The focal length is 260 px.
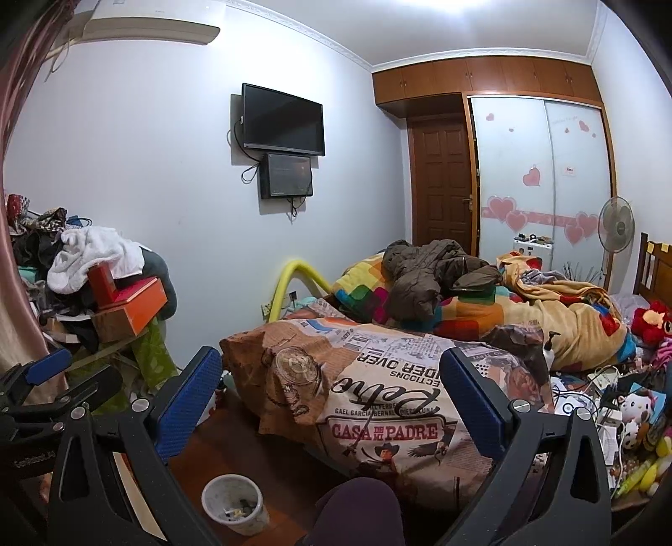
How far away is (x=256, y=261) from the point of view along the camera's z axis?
156.1 cm

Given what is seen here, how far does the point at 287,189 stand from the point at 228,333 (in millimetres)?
961

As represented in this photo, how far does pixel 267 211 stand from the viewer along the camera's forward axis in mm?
1572

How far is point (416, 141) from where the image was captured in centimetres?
284.1

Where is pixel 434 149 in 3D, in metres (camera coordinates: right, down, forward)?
(1.319, -1.587, 2.732)

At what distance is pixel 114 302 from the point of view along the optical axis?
1.837 feet

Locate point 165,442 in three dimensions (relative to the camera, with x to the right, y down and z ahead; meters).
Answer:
(-0.058, 0.060, 0.066)

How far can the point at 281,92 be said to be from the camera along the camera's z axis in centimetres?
135.4

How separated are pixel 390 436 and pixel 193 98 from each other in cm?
168.2

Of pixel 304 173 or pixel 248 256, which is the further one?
pixel 304 173

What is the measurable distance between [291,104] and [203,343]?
5.294 ft

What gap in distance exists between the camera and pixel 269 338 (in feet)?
2.50

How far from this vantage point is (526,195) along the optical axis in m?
1.74

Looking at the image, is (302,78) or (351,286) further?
(302,78)

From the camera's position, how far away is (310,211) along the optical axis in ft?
6.11

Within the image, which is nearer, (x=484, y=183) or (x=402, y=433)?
(x=402, y=433)

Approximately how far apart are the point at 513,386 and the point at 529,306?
1.252 feet
